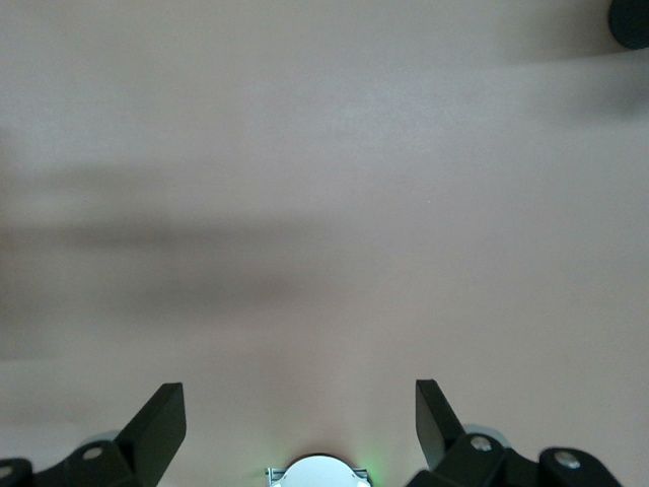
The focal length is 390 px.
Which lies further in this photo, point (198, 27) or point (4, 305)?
point (4, 305)

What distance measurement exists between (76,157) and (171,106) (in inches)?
6.85

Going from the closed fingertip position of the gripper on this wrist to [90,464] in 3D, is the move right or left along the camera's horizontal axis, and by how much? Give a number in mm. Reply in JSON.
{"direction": "left", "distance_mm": 49}

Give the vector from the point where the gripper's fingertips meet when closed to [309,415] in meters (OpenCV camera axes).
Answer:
(-0.020, 0.247, 0.540)

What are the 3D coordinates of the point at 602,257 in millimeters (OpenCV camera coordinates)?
(449, 20, 633)

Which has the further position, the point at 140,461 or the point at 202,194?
the point at 202,194

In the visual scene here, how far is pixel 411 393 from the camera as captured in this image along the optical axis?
692 mm

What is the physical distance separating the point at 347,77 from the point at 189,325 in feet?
1.559

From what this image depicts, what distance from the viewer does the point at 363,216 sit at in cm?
62.3

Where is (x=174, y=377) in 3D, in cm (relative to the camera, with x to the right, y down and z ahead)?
(-26.9, 23.5, 69.0)

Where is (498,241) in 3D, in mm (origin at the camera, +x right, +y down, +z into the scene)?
(276, -5, 630)

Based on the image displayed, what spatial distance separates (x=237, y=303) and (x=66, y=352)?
0.322 metres

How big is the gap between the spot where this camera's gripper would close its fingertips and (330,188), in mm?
475

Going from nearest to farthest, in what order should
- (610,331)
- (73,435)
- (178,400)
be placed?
(178,400), (610,331), (73,435)

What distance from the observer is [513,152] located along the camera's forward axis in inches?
23.59

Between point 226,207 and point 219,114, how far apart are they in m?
0.142

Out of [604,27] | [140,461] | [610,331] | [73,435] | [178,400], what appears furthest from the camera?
[73,435]

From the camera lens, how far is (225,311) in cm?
66.1

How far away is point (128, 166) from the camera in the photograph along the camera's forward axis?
2.000 ft

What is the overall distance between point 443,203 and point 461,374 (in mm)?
304

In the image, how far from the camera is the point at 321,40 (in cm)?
56.7

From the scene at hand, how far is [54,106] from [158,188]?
19.4 centimetres

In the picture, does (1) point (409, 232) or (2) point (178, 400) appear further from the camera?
(1) point (409, 232)

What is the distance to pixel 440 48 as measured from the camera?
0.567 m

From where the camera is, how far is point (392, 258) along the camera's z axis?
0.638 metres

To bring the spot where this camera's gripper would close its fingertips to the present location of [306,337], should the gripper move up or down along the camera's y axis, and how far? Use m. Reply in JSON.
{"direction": "down", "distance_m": 0.098}

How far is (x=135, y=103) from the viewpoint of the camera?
0.589 metres
